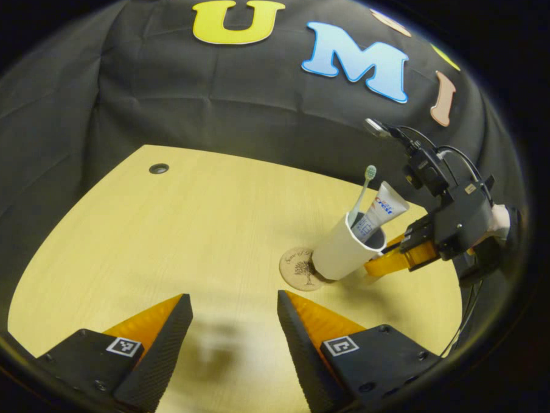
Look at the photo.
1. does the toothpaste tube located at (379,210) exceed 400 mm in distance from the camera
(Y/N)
N
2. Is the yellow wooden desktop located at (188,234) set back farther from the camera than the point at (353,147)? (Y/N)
N
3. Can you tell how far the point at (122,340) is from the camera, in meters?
0.050 m
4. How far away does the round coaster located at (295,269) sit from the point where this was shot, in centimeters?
33.9 cm
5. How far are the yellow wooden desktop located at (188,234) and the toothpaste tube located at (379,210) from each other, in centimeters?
33.5 cm
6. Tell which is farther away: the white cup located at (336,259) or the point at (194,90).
The point at (194,90)
